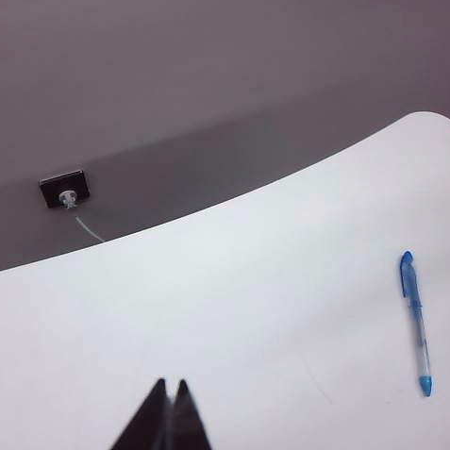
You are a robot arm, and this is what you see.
Prompt: How far are the gripper fingertips from the pen @ (408, 273), in inches? Tell me briefly.
Response: Around 17 inches to the pen @ (408, 273).

